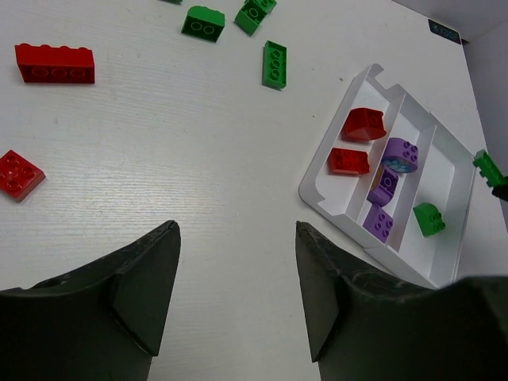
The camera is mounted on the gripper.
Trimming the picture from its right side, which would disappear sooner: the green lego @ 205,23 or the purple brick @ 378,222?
the purple brick
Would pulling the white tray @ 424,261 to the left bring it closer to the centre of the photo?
yes
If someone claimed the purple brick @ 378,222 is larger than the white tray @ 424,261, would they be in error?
yes
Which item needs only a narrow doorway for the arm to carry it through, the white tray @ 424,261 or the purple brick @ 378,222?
the purple brick
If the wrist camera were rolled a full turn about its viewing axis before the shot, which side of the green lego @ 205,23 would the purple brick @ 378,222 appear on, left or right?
right
